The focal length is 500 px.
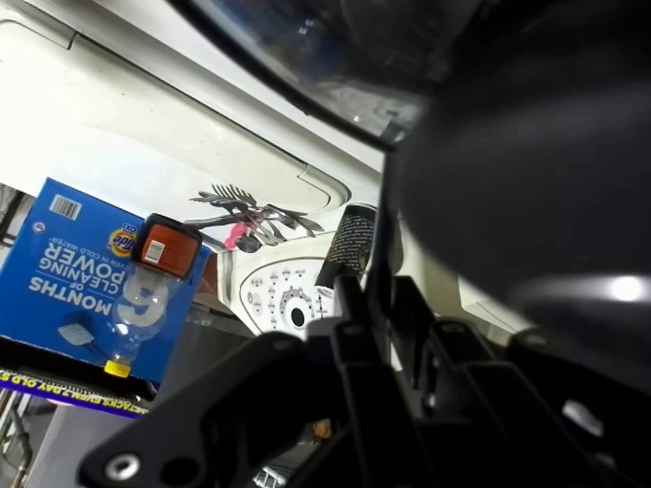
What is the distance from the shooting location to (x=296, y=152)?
423 millimetres

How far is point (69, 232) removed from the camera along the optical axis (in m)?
0.760

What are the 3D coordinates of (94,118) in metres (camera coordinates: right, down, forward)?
(-0.207, -0.113, 0.431)

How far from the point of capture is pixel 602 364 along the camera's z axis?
0.116 metres

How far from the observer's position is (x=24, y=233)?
2.387ft

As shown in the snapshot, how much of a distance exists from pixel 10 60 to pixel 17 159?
1.256 ft

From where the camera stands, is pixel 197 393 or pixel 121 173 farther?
pixel 121 173

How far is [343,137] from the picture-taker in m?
0.386

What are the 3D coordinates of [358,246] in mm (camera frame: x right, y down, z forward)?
(30, 2, 474)

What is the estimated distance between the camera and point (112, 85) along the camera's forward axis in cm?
37.7

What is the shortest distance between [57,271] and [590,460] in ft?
2.639

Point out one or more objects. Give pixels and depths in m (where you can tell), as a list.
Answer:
- blue box [74, 284]: 0.751 m
- thin strip [381, 230]

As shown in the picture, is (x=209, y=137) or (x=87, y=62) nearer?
(x=87, y=62)

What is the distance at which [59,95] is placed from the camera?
41.3 centimetres

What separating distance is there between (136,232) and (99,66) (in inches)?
19.38

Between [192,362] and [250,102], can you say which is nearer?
[250,102]

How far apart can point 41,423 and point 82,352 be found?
919 mm

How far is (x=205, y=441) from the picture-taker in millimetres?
88
